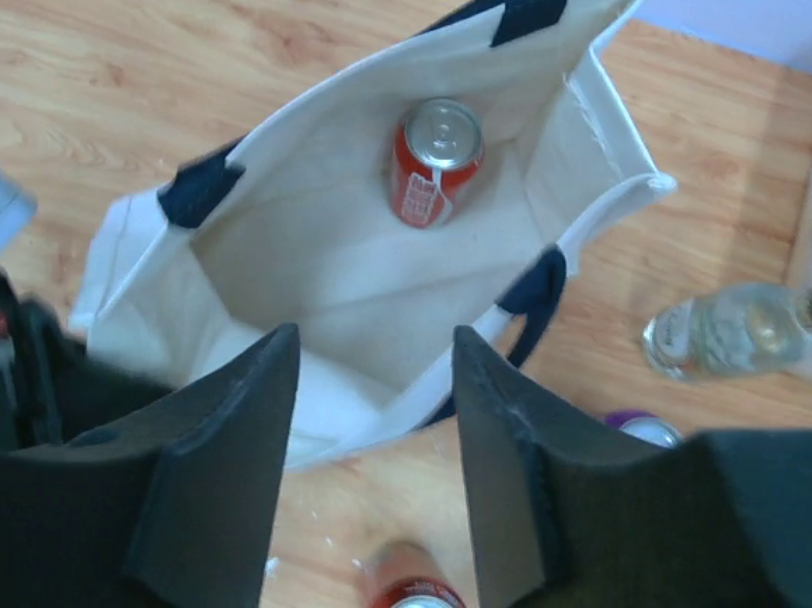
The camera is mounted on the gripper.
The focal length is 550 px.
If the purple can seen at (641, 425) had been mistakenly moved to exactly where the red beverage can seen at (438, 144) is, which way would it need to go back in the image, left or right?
right
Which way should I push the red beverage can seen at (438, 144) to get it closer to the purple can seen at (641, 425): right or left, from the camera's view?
right
